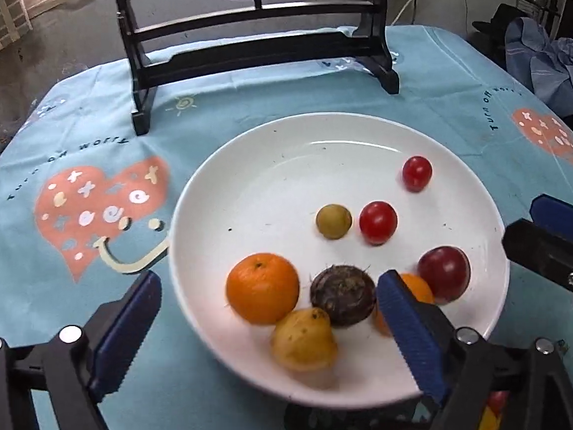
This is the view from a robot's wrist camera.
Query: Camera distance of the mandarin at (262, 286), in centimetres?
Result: 16.7 centimetres
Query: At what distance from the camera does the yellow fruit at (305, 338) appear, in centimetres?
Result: 14.7 centimetres
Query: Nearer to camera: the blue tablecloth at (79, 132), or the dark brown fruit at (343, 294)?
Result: The dark brown fruit
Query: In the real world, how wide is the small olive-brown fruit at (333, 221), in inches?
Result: 1.0 inches
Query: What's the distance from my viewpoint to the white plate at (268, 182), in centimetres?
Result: 27.1 centimetres
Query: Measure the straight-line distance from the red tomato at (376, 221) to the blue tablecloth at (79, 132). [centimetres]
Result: 38.8 centimetres
